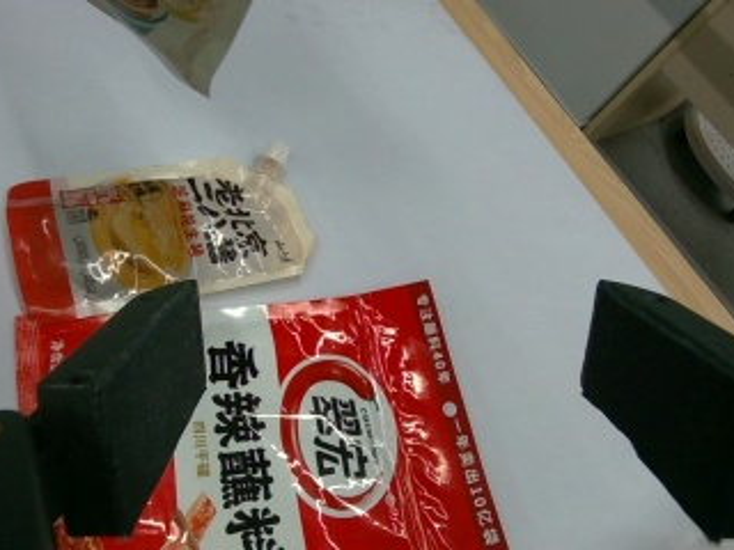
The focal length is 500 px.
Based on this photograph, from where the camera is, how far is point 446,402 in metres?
0.286

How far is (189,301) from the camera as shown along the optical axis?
89 millimetres

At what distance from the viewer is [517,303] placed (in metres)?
0.363

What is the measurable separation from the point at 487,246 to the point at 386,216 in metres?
0.082

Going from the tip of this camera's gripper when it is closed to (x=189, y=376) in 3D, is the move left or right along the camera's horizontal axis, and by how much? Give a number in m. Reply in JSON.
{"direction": "left", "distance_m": 0.037}

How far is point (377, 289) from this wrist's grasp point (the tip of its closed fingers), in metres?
0.197

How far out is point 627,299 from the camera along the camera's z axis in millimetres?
89

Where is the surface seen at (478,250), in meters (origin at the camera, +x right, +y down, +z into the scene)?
(0.082, -0.018, 0.374)

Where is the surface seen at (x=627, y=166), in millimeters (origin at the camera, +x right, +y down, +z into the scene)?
(825, -346, 1599)

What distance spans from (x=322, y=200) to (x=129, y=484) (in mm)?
288

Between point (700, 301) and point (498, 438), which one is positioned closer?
point (498, 438)

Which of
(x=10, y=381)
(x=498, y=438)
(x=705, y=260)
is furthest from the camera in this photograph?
(x=705, y=260)

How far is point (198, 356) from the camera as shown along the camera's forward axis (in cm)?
9.1

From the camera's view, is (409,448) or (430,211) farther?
(430,211)

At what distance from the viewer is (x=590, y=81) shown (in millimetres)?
1417

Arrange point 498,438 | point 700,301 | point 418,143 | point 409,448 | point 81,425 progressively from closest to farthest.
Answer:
point 81,425 < point 409,448 < point 498,438 < point 418,143 < point 700,301

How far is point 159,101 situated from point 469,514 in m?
0.321

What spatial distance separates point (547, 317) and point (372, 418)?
164 mm

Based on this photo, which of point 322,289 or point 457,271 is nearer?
point 322,289

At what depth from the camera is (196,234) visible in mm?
287

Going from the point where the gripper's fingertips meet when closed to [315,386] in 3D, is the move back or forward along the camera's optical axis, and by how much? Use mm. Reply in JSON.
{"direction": "forward", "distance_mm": 161}

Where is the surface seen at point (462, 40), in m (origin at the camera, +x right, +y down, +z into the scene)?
(0.095, -0.236, 0.500)

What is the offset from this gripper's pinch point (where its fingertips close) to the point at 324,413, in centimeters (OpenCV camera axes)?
(-2.8, 6.8, 15.4)

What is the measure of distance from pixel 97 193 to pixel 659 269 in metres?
0.467

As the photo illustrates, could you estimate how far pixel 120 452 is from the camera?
0.066 metres

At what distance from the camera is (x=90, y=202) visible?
26.5 centimetres
